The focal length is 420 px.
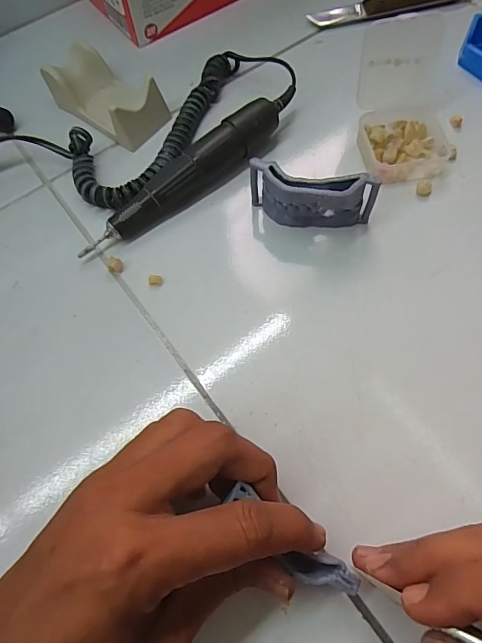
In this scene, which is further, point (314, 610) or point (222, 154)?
point (222, 154)

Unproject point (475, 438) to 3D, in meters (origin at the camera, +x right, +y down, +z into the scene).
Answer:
(0.129, 0.065, 0.231)

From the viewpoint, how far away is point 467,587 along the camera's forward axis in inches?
5.73

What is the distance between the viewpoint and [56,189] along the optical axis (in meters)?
0.317

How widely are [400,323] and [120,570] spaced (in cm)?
20.1

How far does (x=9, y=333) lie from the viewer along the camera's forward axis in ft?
1.114

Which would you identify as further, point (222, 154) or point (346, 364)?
point (222, 154)

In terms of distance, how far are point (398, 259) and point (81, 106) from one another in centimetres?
27.3

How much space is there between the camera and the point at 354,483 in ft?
0.738

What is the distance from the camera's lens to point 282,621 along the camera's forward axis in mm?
201

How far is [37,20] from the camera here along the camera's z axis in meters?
0.398

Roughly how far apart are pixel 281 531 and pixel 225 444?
1.60 inches

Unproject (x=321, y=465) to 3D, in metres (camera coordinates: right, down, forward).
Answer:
(0.044, 0.079, 0.229)

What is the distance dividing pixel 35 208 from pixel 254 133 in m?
0.176

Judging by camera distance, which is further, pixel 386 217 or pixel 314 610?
pixel 386 217

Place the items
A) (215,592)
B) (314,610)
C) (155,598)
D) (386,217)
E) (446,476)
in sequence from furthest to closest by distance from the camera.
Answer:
(386,217) > (446,476) > (314,610) > (215,592) > (155,598)

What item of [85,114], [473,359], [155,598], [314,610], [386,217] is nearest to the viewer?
[155,598]

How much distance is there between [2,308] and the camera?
0.331m

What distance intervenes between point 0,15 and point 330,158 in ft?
1.067

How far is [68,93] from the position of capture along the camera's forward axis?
0.328 metres

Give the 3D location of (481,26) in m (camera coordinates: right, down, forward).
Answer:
(0.191, -0.234, 0.332)

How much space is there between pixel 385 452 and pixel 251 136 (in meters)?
0.227

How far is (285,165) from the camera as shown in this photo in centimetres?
31.5
